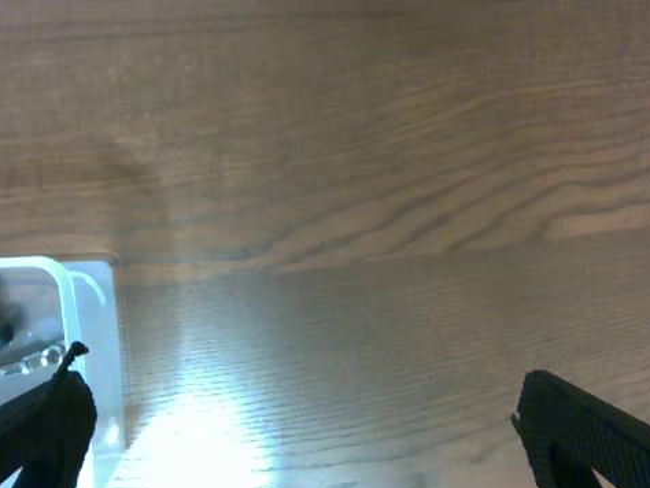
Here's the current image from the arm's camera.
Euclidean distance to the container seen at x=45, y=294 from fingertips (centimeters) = 32
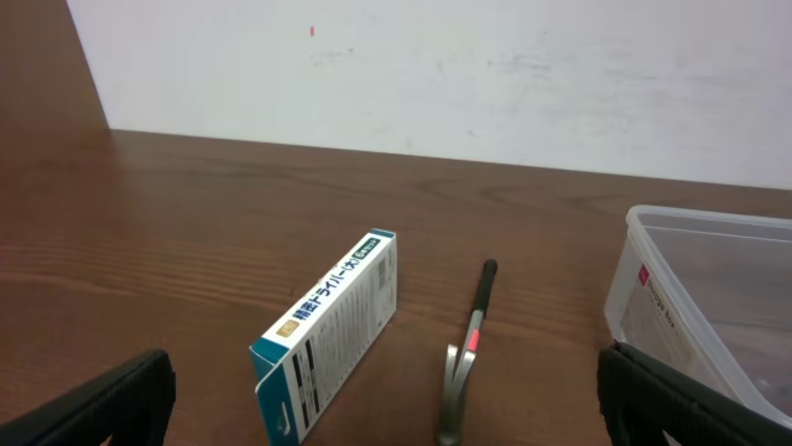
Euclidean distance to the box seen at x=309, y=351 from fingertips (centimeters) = 15
